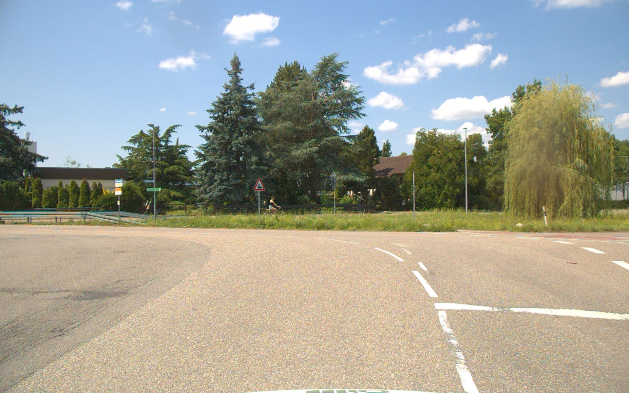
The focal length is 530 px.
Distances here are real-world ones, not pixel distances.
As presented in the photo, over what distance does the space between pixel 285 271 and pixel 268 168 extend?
40977 millimetres

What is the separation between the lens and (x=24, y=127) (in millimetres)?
48903

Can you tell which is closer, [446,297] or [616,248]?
[446,297]

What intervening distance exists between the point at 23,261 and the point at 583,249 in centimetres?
1433

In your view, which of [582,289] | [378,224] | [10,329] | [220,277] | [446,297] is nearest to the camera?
[10,329]

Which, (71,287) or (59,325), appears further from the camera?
(71,287)

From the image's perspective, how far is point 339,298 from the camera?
7790 millimetres

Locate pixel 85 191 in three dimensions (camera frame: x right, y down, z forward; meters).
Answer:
(-20.08, -0.17, 45.34)

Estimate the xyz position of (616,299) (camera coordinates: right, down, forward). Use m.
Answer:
(4.40, 1.50, 7.84)

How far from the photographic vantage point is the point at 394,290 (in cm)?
833

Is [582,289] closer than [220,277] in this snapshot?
Yes

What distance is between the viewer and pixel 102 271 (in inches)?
413

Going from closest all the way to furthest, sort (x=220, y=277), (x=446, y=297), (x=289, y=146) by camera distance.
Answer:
(x=446, y=297) < (x=220, y=277) < (x=289, y=146)

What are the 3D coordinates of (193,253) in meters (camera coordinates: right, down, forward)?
(-3.22, 1.47, 13.47)

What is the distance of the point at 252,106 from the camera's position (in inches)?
1957

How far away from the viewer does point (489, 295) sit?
805cm

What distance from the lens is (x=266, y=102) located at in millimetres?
59362

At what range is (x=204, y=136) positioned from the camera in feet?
169

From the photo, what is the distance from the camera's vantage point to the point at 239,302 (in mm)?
7410

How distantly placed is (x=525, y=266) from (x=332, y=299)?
5696mm

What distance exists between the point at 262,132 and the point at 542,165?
27.1m

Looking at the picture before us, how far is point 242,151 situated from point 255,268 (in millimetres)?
39114

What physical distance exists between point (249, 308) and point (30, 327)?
2619 millimetres
